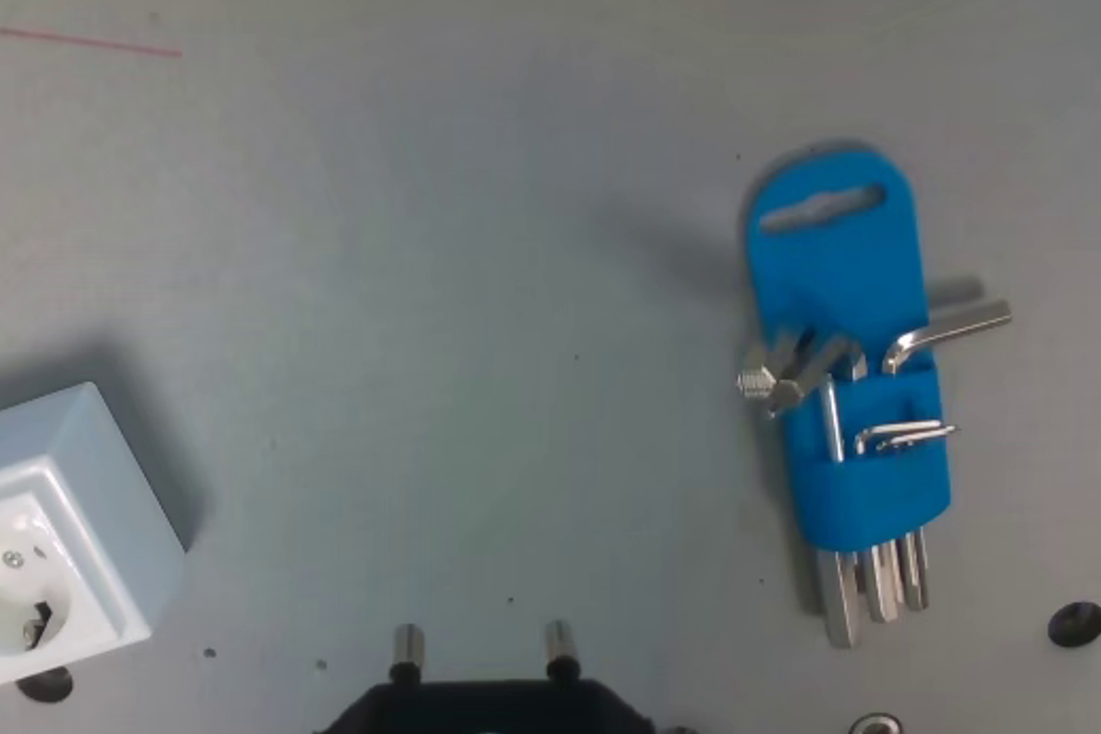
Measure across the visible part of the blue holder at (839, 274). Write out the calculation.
Physical size ~ 11.1 cm
Edge pixels: (819, 156), (875, 545)
Apparent size = sqrt((875 - 819)**2 + (545 - 156)**2) = 393 px
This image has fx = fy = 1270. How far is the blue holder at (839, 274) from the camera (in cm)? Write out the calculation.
Depth = focal length * physical size / apparent size = 1270 * 11.1 / 393 = 35.9 cm
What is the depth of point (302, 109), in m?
0.336
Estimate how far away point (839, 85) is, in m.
0.336
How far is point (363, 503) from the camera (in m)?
0.390
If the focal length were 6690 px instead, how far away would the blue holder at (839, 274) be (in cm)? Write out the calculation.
Depth = focal length * physical size / apparent size = 6690 * 11.1 / 393 = 189.0 cm
